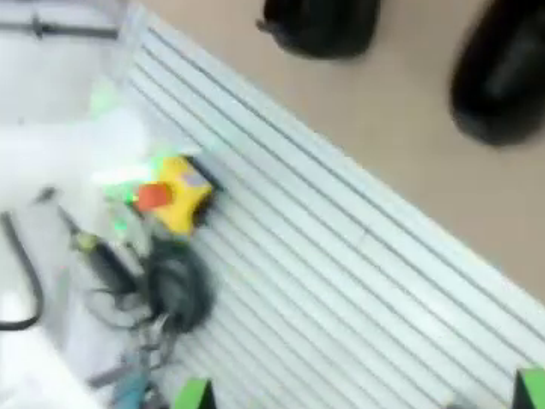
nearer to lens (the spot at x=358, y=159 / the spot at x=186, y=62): spot at x=358, y=159
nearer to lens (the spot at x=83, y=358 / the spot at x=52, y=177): spot at x=52, y=177
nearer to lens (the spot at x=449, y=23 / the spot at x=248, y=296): spot at x=449, y=23
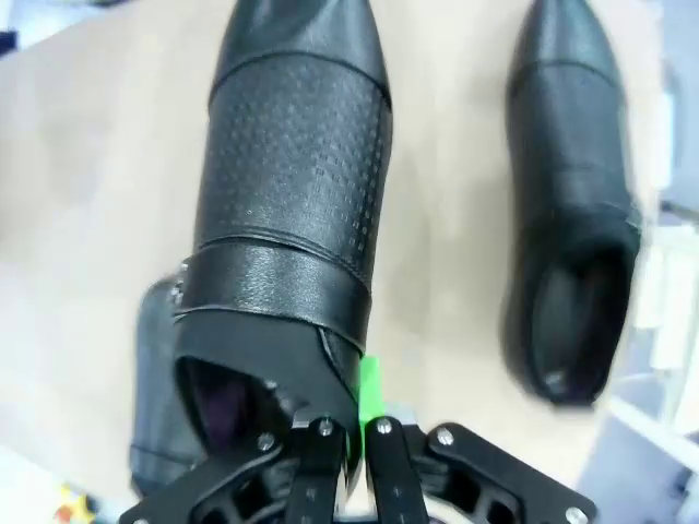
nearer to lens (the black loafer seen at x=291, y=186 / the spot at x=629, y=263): black loafer seen at x=291, y=186
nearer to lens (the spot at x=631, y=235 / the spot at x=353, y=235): spot at x=353, y=235
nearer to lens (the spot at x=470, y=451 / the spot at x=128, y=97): spot at x=470, y=451
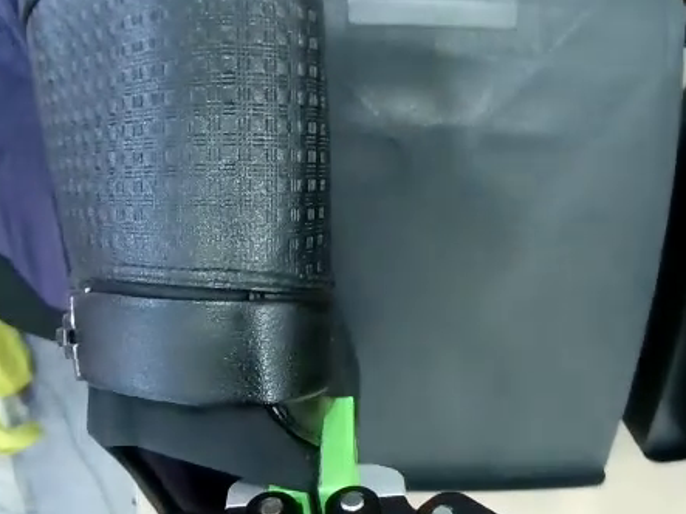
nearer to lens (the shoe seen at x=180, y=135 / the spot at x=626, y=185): shoe seen at x=180, y=135
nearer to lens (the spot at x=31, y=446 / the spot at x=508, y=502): spot at x=508, y=502
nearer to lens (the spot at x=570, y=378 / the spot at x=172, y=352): spot at x=172, y=352
